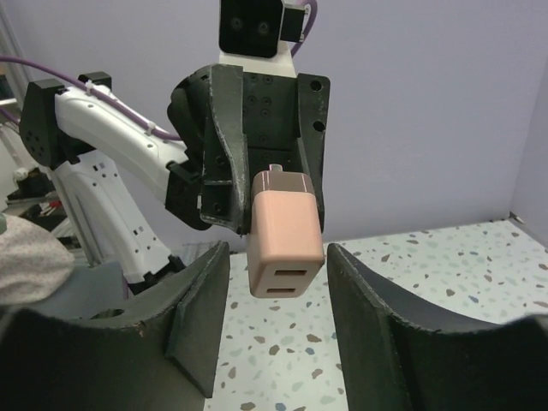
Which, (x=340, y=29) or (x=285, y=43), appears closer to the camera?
(x=285, y=43)

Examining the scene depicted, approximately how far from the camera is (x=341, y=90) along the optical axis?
68.9 centimetres

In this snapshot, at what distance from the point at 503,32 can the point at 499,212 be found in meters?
0.419

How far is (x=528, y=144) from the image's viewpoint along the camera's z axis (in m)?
0.754

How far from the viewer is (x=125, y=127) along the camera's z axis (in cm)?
37.3

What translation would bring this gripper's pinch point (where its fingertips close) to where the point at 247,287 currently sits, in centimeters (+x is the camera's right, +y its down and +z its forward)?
(-6.5, 13.8, 53.5)

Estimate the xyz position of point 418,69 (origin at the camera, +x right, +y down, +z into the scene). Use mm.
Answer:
(280, -286, 679)

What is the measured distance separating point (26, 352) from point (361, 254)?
0.736 meters

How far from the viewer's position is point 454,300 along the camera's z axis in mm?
588

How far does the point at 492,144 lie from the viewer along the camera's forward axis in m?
0.761

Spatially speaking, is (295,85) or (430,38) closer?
(295,85)

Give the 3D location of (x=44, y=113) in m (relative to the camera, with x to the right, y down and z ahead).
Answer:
(-0.273, -0.113, 0.385)

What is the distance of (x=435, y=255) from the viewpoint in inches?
27.79

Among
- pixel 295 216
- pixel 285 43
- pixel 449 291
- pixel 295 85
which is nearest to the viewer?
pixel 295 216

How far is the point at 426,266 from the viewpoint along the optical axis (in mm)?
678

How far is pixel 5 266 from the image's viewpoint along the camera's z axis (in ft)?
2.140

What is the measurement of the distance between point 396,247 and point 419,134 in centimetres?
25.7

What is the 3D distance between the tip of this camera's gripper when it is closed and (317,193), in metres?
0.035

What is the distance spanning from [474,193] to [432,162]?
0.482 feet

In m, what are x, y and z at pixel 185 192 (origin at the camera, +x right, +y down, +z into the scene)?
(-0.096, -0.019, 0.341)

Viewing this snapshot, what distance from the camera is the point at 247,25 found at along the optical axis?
224mm

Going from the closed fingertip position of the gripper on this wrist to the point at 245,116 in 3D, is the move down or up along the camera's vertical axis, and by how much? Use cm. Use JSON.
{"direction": "up", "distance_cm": 7.9}

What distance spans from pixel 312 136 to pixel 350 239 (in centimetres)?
68.4

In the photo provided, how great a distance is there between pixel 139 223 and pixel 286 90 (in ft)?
1.143

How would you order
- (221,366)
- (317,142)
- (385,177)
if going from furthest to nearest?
(385,177) > (221,366) > (317,142)

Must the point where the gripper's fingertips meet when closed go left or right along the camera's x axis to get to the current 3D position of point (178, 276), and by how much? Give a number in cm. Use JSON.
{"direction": "left", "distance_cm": 3.0}
